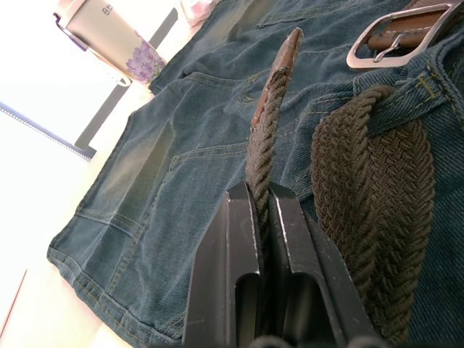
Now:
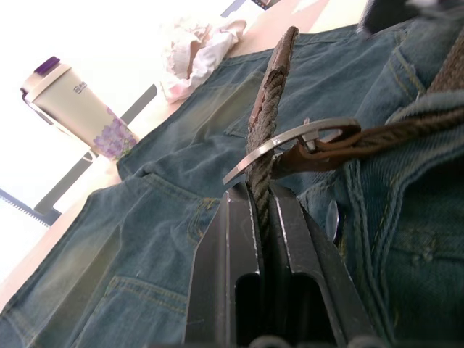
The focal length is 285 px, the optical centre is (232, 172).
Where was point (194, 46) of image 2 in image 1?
out of view
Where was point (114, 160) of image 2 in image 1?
[147, 83]
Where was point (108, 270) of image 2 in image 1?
[167, 154]
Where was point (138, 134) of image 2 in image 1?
[165, 58]
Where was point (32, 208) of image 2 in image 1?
[72, 144]
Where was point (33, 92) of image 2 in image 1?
[66, 16]
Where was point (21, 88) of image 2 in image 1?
[54, 13]
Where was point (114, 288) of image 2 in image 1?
[177, 162]
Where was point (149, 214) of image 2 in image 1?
[197, 105]
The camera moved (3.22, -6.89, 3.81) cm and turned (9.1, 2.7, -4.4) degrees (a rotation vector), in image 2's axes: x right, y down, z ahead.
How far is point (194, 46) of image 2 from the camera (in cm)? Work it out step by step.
In image 1: out of view, so can't triangulate
Estimated depth ≈ 52.0 cm
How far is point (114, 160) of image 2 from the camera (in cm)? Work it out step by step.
In image 1: (147, 83)
Lens distortion: small
Corrected for the turn = (147, 83) rotated by (-9.1, -2.7, 4.4) degrees = (141, 123)
Disparity in y = 123 - 160 = -37 px
Pixels from centre = 123 - 172 = -49 px
Depth = (focal length * move down - pixels from centre * move ahead) / disparity = (285 * (-6.89) - (-49) * 3.81) / (-37) = (-1963.65 - (-186.69)) / (-37) = -1776.96 / (-37) = 48.0 cm
